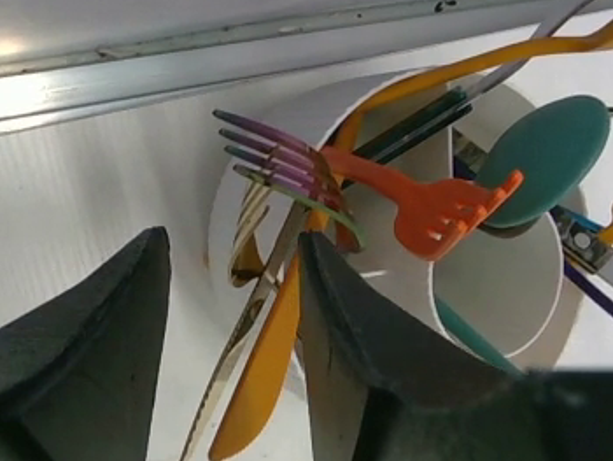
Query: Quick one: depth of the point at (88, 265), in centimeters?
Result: 29 cm.
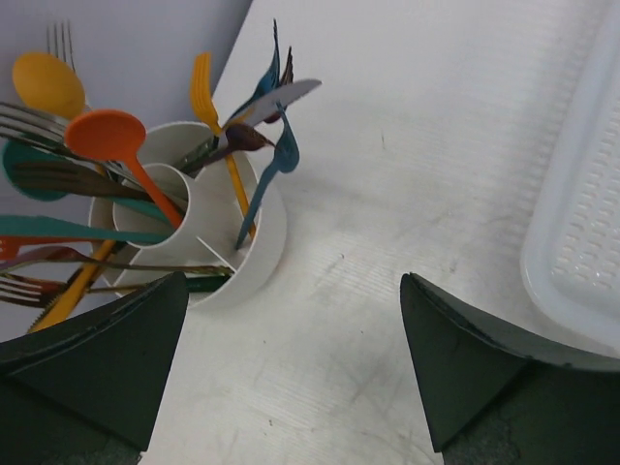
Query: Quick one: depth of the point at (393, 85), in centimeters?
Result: 37 cm.
